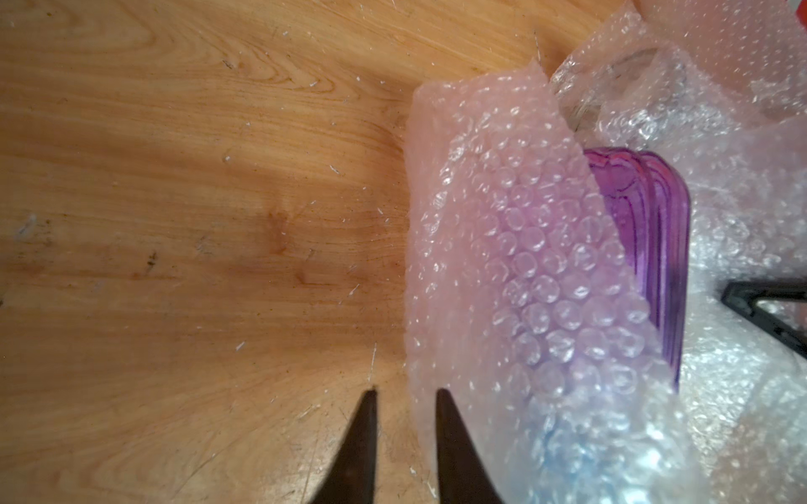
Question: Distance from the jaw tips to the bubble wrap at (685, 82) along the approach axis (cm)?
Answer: around 15.1 cm

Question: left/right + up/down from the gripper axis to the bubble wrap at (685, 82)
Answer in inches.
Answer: right 7.3 in, up 3.7 in

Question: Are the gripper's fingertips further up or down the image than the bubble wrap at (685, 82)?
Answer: down

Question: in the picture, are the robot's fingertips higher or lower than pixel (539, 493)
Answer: higher

